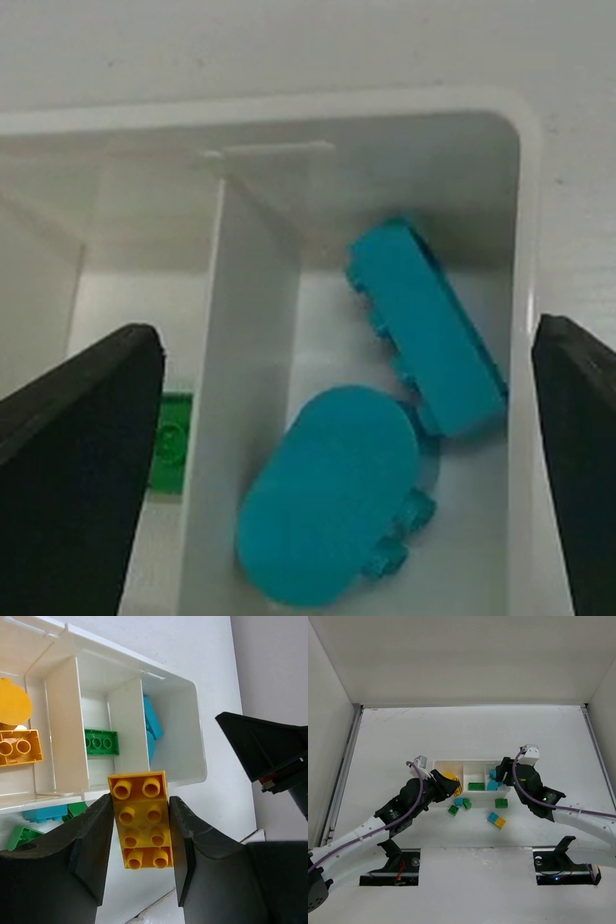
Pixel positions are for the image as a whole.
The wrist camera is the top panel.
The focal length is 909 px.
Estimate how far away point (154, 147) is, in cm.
24.3
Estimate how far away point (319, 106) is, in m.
0.220
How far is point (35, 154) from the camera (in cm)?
25.4
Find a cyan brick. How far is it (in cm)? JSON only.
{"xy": [427, 333], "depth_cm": 25.4}
